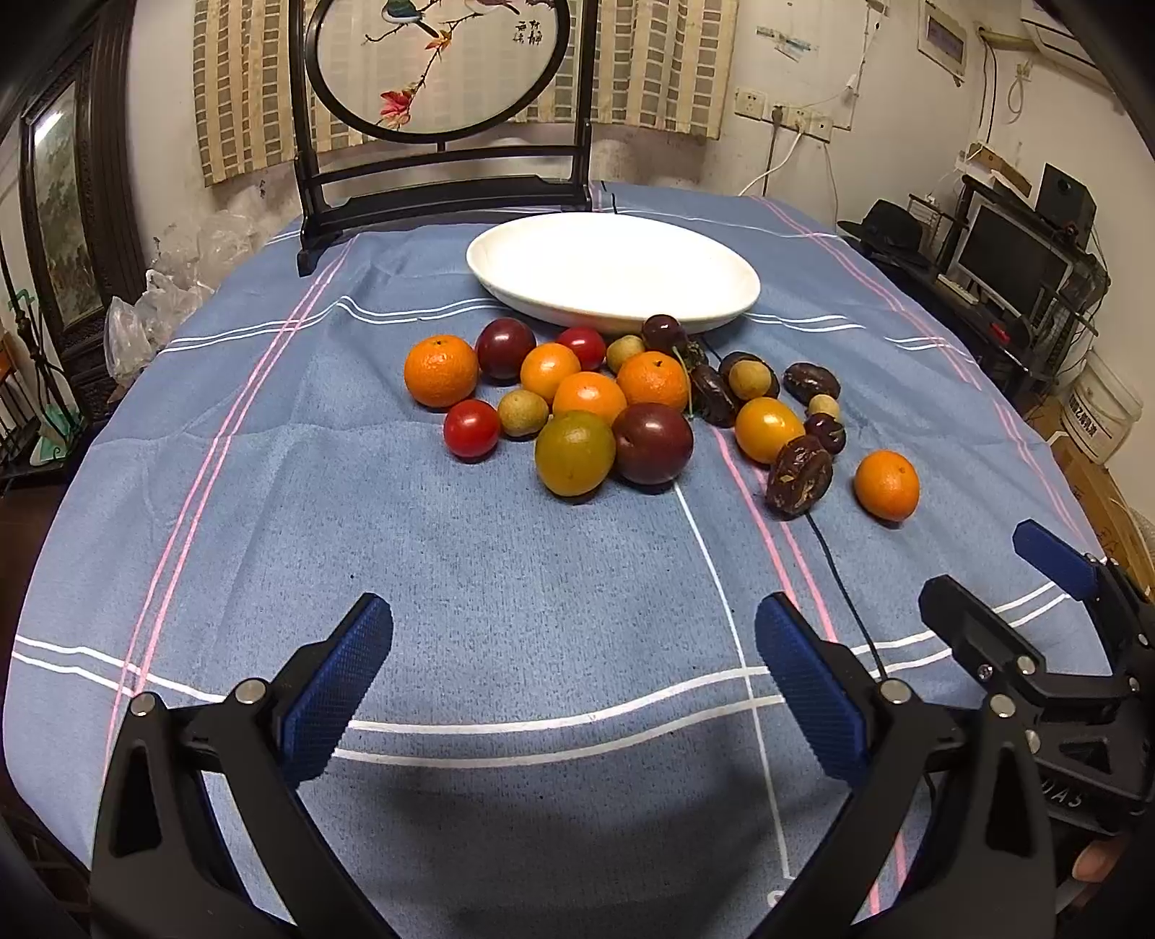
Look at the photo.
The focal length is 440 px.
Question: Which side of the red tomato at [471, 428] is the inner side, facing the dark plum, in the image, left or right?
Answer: right

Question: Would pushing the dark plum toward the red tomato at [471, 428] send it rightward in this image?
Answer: no

